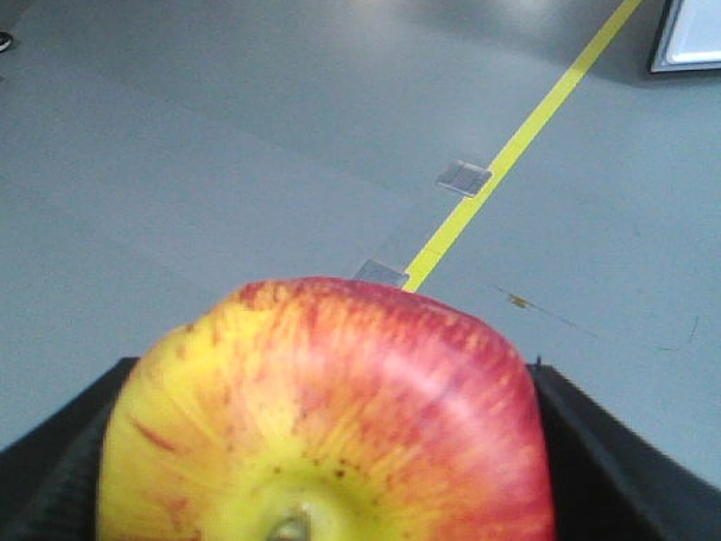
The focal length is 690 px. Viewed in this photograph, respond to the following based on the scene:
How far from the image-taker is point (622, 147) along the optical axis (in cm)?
195.6

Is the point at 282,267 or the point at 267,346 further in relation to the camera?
the point at 282,267

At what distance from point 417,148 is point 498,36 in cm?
66.4

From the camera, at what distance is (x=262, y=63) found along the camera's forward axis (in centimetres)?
234.6

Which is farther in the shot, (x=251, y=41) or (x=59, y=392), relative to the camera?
(x=251, y=41)

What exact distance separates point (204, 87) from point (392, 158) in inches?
29.10

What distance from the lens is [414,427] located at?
9.3 cm

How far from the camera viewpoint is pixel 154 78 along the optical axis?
2.314 m

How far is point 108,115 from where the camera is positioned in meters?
2.188

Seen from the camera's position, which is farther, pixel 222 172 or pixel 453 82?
pixel 453 82

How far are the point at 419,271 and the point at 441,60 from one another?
37.07 inches

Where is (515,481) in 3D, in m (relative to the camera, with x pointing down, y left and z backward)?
(0.028, -0.020, -0.093)

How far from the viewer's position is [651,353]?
4.950 ft

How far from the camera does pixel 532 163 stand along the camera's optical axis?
1932 millimetres

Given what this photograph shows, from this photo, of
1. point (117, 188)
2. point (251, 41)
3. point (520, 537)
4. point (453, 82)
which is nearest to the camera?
point (520, 537)

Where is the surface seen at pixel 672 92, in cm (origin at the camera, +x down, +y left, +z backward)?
(-54.1, -94.4, -210.7)

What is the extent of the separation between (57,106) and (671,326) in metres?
1.932

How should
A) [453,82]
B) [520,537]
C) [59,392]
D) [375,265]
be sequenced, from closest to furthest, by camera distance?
[520,537], [59,392], [375,265], [453,82]

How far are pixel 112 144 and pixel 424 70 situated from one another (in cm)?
103.0

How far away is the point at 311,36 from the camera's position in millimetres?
2446

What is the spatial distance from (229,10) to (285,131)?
82.5cm

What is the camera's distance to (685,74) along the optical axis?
2168mm

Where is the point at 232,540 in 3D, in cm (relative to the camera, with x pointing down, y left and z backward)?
(3.5, 1.6, -9.0)
